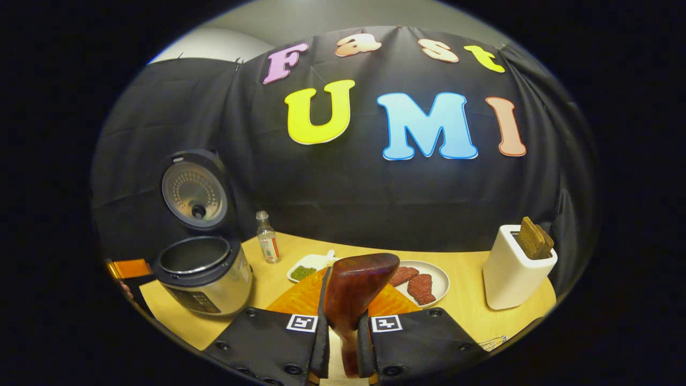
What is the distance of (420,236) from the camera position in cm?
59.4

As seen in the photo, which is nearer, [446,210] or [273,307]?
[273,307]

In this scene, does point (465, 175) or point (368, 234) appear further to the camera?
point (368, 234)

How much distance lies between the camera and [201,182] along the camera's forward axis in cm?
29.2

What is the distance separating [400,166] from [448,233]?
34.3 cm

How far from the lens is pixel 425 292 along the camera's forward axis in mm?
304

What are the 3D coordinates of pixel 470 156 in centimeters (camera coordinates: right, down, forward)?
(45.6, -16.6, 49.1)

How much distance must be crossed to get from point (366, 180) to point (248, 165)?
58.9cm

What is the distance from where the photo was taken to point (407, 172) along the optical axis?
0.572 metres

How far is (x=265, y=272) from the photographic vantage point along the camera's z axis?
452mm

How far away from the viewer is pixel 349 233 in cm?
67.5

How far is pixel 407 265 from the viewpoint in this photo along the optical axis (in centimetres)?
44.1

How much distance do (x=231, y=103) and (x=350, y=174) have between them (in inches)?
33.78

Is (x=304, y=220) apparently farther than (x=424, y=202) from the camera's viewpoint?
Yes

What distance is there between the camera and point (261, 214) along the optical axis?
0.495 meters

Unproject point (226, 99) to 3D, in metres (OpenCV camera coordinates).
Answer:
(-0.716, -0.666, 0.684)

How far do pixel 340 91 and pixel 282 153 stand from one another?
38.7cm

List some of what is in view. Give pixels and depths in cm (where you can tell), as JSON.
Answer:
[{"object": "small bottle", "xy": [266, 237], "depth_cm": 48.6}, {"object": "white chopstick holder", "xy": [517, 274]}, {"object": "cooker", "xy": [203, 279]}, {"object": "dark wooden spoon", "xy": [356, 284], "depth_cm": 6.7}]
